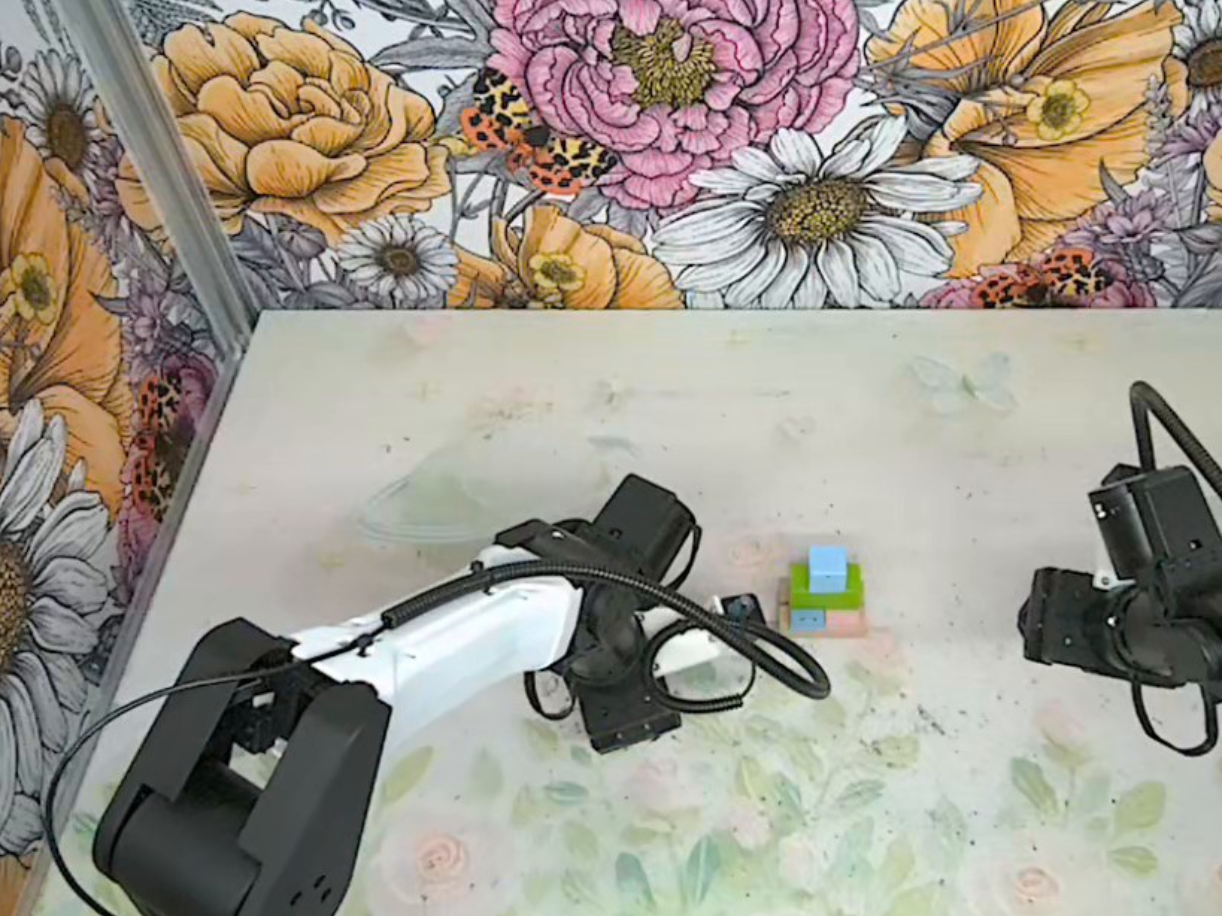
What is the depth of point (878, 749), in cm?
92.2
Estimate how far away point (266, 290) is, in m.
1.230
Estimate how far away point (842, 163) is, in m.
1.122
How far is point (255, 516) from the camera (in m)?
1.057
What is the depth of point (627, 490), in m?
0.763
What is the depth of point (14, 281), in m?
0.879
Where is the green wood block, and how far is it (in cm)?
(800, 594), 94.9 cm
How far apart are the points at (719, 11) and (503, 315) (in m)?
0.426
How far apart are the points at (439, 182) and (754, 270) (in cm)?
33.8
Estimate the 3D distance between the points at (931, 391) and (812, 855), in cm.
49.6
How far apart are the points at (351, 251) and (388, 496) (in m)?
0.284
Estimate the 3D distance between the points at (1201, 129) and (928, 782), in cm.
67.3
